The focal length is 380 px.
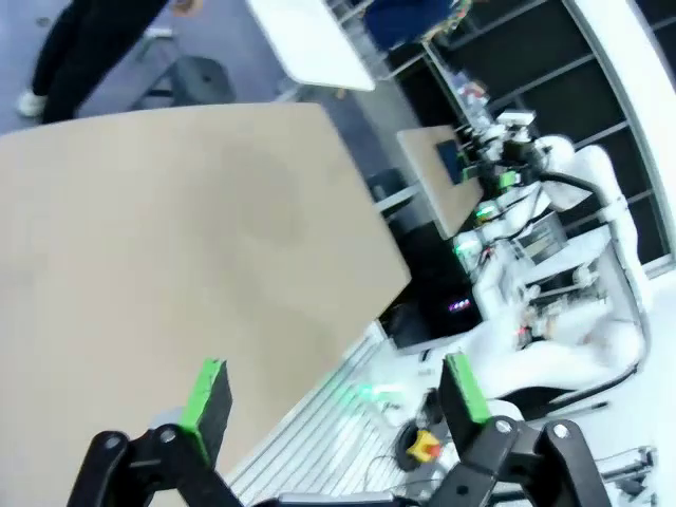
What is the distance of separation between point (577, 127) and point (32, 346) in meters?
4.652

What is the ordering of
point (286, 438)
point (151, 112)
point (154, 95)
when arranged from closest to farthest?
point (151, 112) < point (286, 438) < point (154, 95)

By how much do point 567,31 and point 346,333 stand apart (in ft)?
13.929

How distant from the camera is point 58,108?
3.372 feet

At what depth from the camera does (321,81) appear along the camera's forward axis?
114.8 centimetres

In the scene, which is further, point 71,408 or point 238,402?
point 238,402

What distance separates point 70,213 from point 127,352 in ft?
0.679

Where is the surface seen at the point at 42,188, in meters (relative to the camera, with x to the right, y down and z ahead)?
(-0.404, -0.098, 0.411)

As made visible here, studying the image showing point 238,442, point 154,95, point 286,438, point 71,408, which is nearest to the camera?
point 71,408

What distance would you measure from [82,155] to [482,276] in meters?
1.968

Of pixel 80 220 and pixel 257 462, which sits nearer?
pixel 80 220

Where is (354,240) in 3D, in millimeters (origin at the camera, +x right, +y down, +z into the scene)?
(44, -49, 966)

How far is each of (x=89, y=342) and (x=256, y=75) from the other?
2414mm

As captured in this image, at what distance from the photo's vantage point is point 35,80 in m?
1.025

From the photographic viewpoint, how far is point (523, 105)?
3.735 metres

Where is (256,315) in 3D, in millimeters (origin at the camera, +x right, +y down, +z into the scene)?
(-140, 96, 647)

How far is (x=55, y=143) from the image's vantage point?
0.439 metres

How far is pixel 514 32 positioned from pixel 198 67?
12.075 ft

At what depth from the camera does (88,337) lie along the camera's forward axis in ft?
1.349

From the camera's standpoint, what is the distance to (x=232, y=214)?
0.681 metres

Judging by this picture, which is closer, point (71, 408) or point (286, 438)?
point (71, 408)

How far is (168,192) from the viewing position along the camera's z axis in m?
0.584

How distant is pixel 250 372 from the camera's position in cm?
59.5
